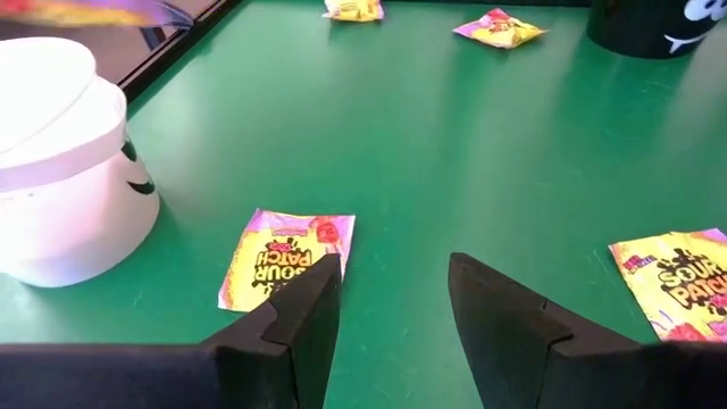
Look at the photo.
1. If an object sitting exactly at the photo's centre swapped places with the white bucket at [80, 197], which way would the white bucket at [80, 197] move, left or right?
right
2. If the camera panned left, would the white bucket at [80, 197]'s distance from the centre of the view grow?
no
3. Starting from the centre of the picture, which direction leads toward the yellow candy packet at [670, 263], right or left?
right
